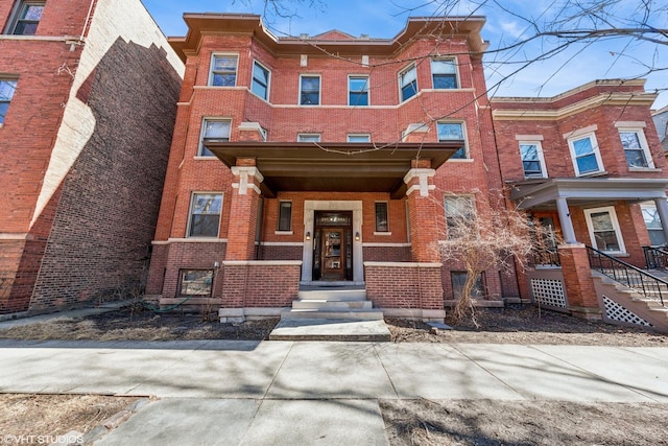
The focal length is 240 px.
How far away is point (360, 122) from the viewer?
10.4 m

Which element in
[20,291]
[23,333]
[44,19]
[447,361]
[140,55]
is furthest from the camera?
[140,55]

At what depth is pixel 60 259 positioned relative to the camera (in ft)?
23.6

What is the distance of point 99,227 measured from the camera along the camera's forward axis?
333 inches

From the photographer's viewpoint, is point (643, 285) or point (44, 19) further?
point (44, 19)

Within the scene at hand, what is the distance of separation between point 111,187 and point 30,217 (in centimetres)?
255

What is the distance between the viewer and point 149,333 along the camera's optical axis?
17.0 ft

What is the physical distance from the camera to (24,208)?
664 centimetres

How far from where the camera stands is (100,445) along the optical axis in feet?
6.88

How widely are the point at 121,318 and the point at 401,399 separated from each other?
7504 millimetres

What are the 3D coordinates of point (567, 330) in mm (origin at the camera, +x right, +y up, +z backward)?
(5499, -2534, -5770)

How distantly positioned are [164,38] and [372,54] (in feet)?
33.2

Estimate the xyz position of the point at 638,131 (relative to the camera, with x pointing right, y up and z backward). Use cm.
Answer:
(1230, 371, -990)

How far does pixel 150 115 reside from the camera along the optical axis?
35.0 feet

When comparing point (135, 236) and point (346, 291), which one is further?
point (135, 236)

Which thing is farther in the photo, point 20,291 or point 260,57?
point 260,57

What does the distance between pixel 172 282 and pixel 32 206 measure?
402 centimetres

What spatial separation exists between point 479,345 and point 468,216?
5.03 m

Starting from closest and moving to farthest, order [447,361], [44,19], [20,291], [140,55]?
[447,361] < [20,291] < [44,19] < [140,55]

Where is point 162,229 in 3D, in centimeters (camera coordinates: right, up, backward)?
(-641, -23, -913)

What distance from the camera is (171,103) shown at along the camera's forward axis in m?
12.0

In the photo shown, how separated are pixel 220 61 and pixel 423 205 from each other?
9.77 m

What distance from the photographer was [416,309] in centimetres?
616
